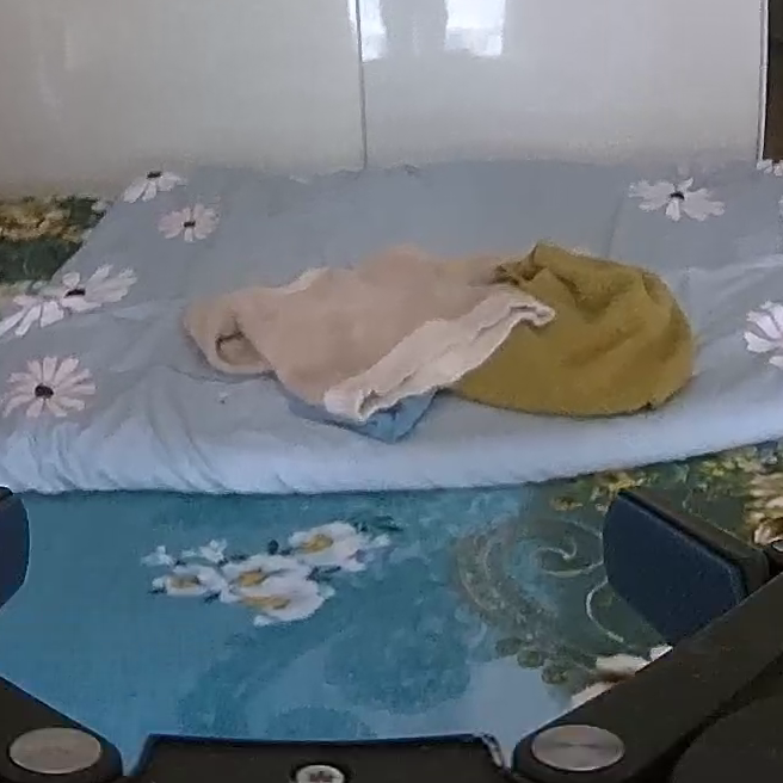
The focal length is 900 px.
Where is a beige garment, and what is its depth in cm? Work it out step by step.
Position in the image: (400, 325)
Edge pixels: (236, 373), (524, 291)
Apparent size = sqrt((524 - 236)^2 + (373 - 291)^2) = 299 px
Real size ≈ 36.1 cm
Distance from the camera = focal length * real size / apparent size = 900 * 36.1 / 299 = 108.7 cm
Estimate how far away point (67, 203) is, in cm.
192.8
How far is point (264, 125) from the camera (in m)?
2.15
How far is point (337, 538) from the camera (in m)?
0.84
